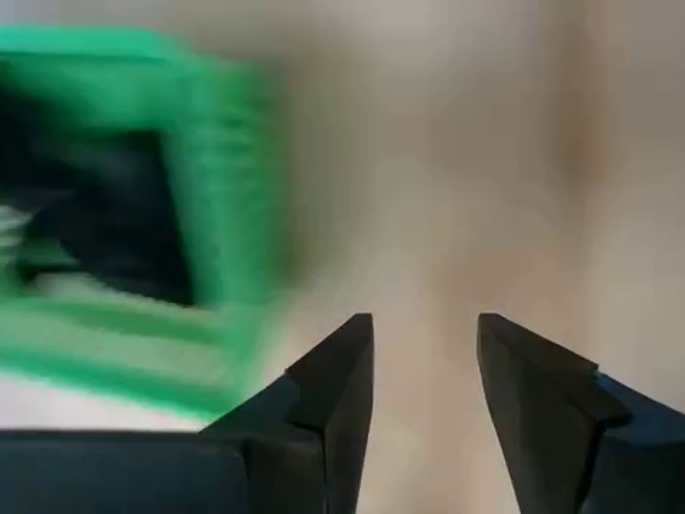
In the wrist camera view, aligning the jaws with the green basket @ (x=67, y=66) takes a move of 11 cm to the left and 6 cm up.
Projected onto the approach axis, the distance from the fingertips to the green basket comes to 7 cm.
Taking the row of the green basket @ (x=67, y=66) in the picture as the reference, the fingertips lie below it.
